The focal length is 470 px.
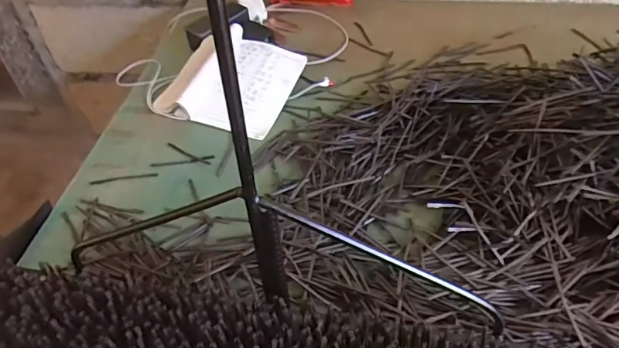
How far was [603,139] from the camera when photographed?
1.785ft

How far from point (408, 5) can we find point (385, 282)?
0.723 m

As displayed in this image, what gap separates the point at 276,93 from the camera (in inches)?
31.91

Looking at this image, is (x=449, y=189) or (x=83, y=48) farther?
(x=83, y=48)

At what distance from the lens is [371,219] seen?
2.029 feet

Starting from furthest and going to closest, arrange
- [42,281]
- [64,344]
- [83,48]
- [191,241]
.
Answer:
[83,48], [191,241], [42,281], [64,344]

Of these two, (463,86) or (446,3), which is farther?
(446,3)

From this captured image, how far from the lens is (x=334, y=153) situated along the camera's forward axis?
697mm

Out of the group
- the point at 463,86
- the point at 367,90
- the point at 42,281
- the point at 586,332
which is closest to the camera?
the point at 42,281

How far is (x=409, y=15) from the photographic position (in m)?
1.014

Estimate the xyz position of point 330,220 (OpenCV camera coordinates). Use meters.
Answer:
(0.027, 0.060, 0.608)

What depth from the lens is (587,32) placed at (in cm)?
93.9

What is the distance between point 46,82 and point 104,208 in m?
1.041

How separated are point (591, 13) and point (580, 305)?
2.413ft

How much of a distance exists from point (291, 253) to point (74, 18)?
3.689ft

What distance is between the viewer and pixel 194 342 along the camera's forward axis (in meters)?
0.389

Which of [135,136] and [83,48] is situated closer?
[135,136]

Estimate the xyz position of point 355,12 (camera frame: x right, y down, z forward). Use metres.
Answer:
(0.102, -0.358, 1.031)

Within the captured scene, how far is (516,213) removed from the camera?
576 mm

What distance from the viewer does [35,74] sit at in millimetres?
1432

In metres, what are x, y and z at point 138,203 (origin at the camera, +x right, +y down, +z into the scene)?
(-0.249, 0.042, 0.676)

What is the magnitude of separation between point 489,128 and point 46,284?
0.562 m

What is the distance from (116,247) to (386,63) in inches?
22.77
